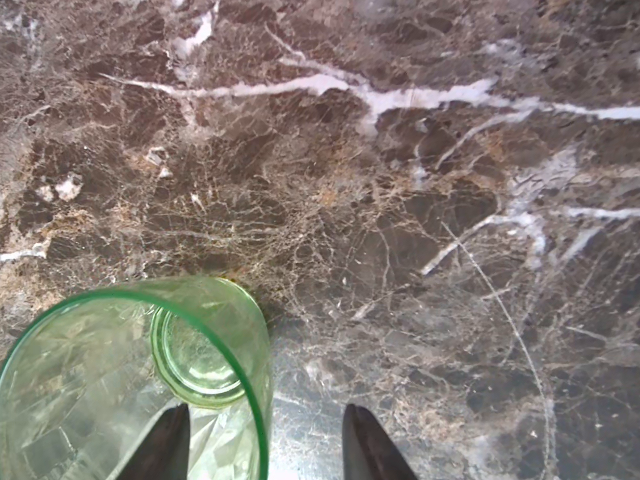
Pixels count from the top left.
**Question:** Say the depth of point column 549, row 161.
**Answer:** 0.181 meters

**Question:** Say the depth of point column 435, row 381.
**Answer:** 0.186 meters

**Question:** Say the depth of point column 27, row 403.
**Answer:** 0.098 meters

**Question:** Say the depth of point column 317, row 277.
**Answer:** 0.182 meters

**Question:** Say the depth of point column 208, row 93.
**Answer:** 0.174 meters

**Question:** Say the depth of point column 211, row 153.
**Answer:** 0.176 meters

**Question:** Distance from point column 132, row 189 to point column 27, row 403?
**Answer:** 0.108 meters

